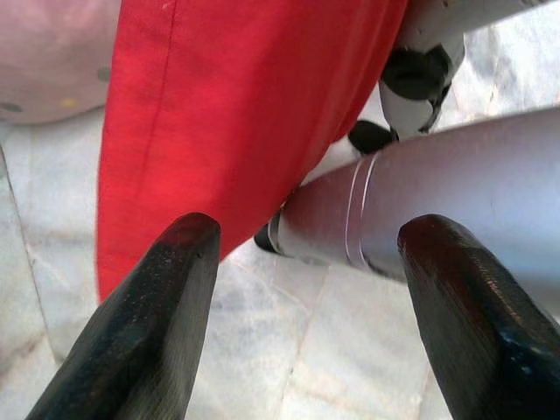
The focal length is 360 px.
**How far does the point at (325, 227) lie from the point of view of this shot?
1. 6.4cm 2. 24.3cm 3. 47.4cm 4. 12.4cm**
2

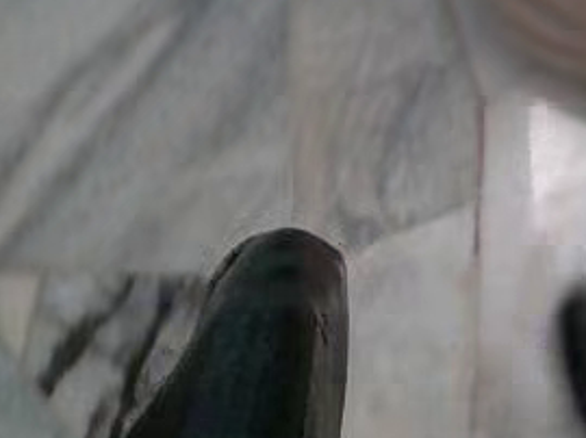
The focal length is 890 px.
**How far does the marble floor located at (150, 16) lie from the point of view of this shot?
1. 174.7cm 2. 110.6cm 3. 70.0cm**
3

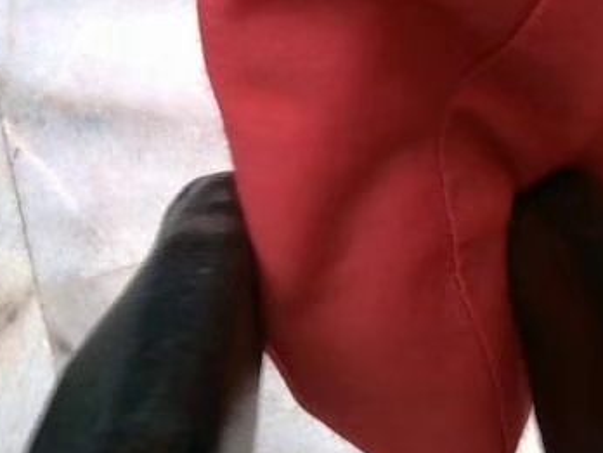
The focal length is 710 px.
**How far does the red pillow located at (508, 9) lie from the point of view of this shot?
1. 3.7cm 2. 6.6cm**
2

